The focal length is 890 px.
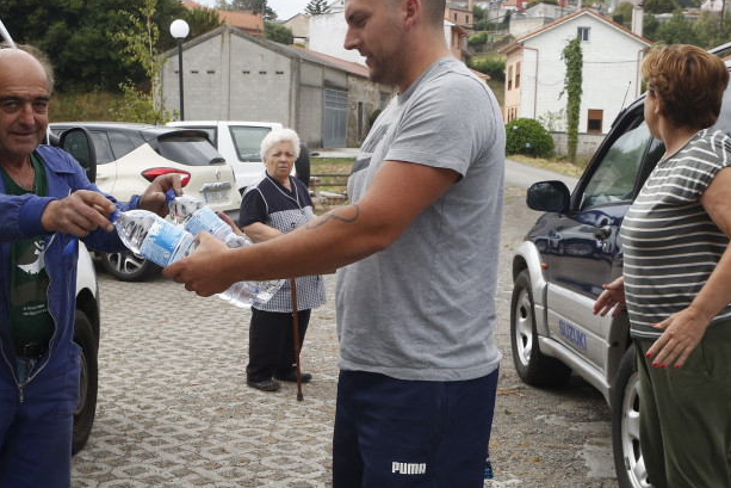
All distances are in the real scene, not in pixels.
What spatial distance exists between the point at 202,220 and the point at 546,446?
326cm

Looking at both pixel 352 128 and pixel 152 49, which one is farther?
pixel 352 128

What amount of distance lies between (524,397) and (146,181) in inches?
242

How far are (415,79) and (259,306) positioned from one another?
4.12 metres

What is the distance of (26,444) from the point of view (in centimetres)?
271

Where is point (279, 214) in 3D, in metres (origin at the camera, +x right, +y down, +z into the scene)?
(-0.63, -0.22, 6.43)

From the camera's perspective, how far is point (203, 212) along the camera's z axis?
283 centimetres

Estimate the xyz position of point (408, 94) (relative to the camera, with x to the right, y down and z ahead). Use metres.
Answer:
(0.11, -0.40, 2.40)

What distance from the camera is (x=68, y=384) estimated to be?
2.82 m

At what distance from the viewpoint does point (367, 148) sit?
2.61 m

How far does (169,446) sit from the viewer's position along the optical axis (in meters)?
5.20

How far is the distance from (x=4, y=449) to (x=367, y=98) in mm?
48032

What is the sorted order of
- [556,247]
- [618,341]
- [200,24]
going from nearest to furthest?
[618,341]
[556,247]
[200,24]

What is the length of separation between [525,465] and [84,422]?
98.6 inches

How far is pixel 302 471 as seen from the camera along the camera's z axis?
15.9 feet

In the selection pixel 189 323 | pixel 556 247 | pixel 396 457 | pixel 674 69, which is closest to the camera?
pixel 396 457

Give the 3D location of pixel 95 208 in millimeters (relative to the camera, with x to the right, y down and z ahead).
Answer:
(-717, -95, 2323)

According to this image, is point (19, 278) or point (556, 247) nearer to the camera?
point (19, 278)

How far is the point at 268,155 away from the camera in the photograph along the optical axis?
649cm

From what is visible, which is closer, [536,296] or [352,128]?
[536,296]

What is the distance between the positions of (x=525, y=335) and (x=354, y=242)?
4.76 meters

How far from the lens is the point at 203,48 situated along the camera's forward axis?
3992cm

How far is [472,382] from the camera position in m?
2.40
